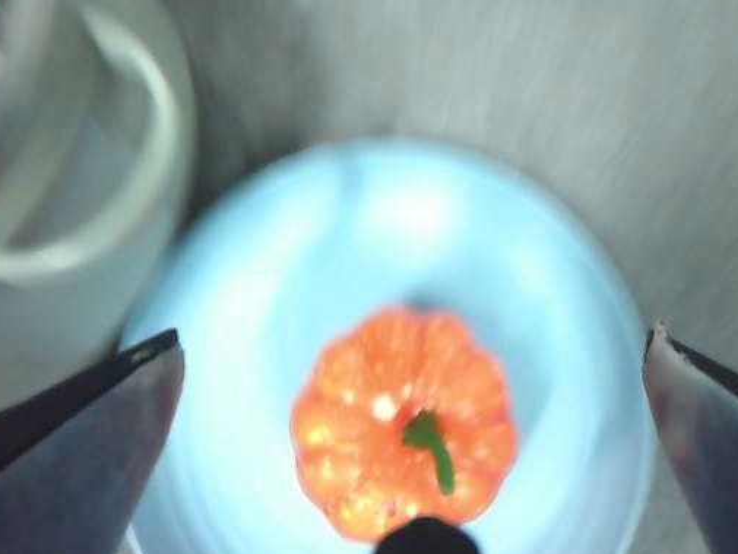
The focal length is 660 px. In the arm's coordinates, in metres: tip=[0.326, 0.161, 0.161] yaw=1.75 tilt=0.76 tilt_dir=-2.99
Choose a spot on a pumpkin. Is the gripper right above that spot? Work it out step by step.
Pumpkin: pixel (405, 433)
Going straight down, the gripper lands at: (405, 399)
Gap right in the image ≈ 0.000 m
Gap up in the image ≈ -0.011 m
Image right, in the arm's axes = (cos(yaw), sin(yaw)) = (cos(1.75), sin(1.75)) = (-0.178, 0.984)
Image up, in the arm's axes = (-sin(yaw), cos(yaw)) = (-0.984, -0.178)
Move = gap right * image right + gap up * image up = 0.000 * (-0.178, 0.984) + (-0.011) * (-0.984, -0.178) = (0.011, 0.002) m
Target = tip + move = (0.326, 0.161) + (0.011, 0.002) = (0.337, 0.163) m
Length of the move = sqrt(0.011^2 + 0.002^2) = 0.011 m
Lined up (within 0.02 m)? 0.011 < 0.02, so yes
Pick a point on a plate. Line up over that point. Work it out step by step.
Plate: pixel (377, 230)
Going straight down, the gripper lands at: (405, 399)
Gap right in the image ≈ -0.012 m
Gap up in the image ≈ 0.076 m
Image right, in the arm's axes = (cos(yaw), sin(yaw)) = (cos(1.75), sin(1.75)) = (-0.178, 0.984)
Image up, in the arm's axes = (-sin(yaw), cos(yaw)) = (-0.984, -0.178)
Move = gap right * image right + gap up * image up = -0.012 * (-0.178, 0.984) + 0.076 * (-0.984, -0.178) = (-0.073, -0.025) m
Target = tip + move = (0.326, 0.161) + (-0.073, -0.025) = (0.253, 0.136) m
Length of the move = sqrt((-0.073)^2 + (-0.025)^2) = 0.077 m
Lined up before moving (within 0.02 m)? 0.077 >= 0.02, so no
